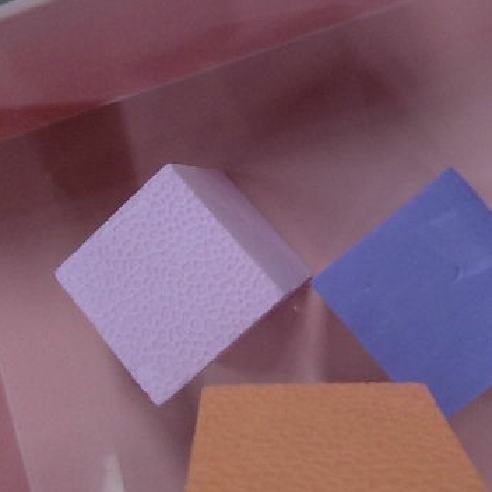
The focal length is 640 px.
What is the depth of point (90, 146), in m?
0.301
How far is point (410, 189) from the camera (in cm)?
27.1
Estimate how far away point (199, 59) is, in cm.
27.8
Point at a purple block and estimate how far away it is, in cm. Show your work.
Position in the image: (185, 264)
Opposite edges: (120, 208), (234, 339)
Apparent size = sqrt((234 - 120)^2 + (339 - 208)^2) = 174 px
Actual size ≈ 6.1 cm
Depth = focal length * actual size / apparent size = 640 * 6.1 / 174 = 22.4 cm
